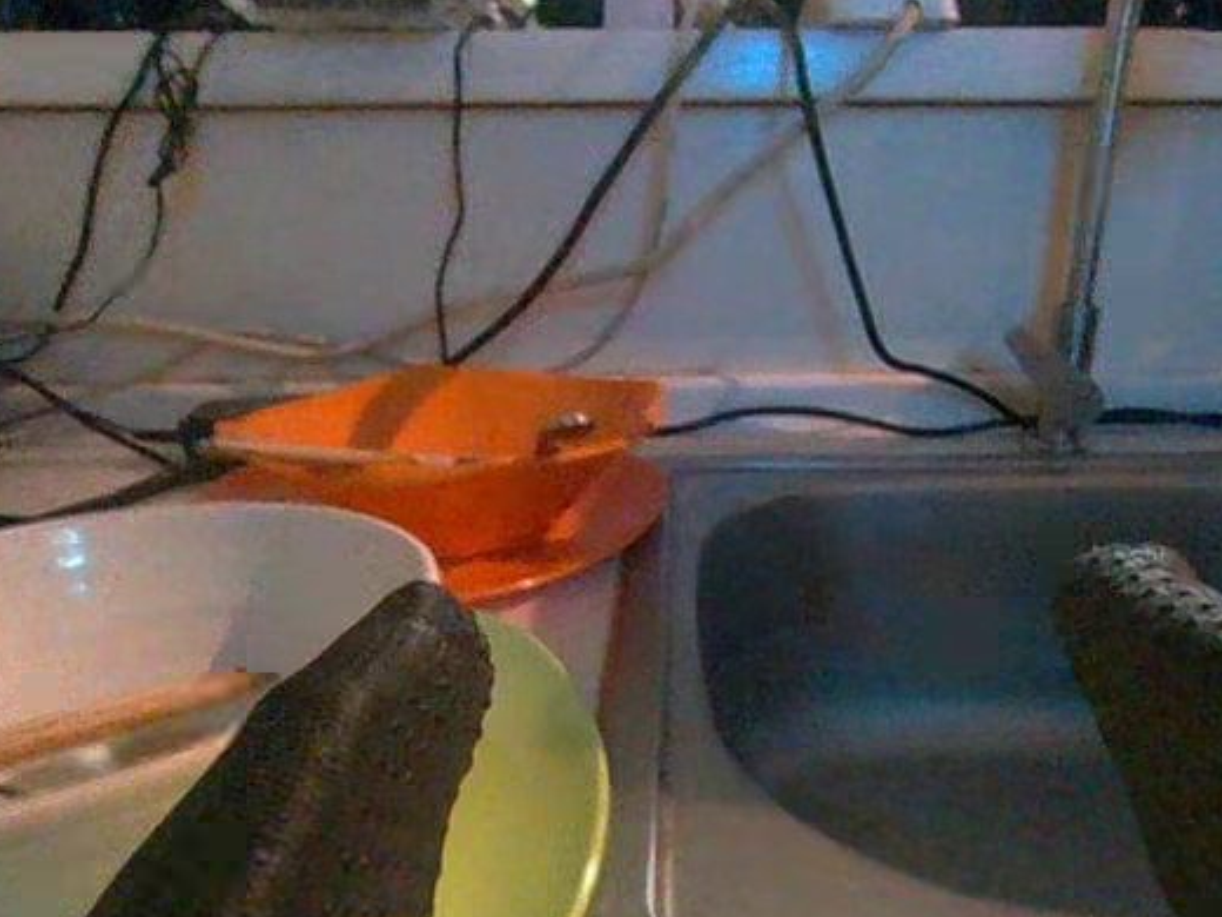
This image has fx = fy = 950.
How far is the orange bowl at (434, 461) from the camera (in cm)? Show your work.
Actual size ≈ 13.6 cm
Opposite edges: (246, 449), (600, 472)
Size in pixels = √((600 - 246)² + (472 - 449)²) = 355 px
Depth = focal length × actual size / size in pixels = 950 × 13.6 / 355 = 36.4 cm
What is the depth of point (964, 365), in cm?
57.1
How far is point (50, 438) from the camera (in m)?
0.56
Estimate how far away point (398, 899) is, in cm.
7.8
